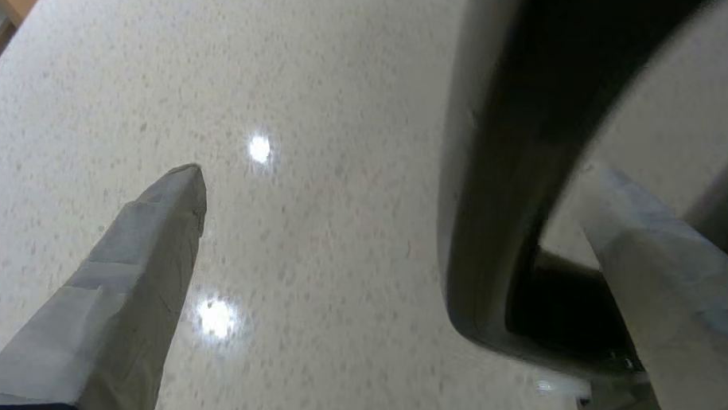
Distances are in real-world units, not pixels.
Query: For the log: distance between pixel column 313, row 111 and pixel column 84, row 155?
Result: 0.147 metres
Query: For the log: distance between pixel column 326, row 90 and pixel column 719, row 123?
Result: 0.213 metres
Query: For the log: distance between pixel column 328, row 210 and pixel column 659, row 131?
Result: 0.175 metres
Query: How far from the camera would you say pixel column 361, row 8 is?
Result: 0.356 metres
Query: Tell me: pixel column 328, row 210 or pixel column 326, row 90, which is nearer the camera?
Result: Pixel column 328, row 210
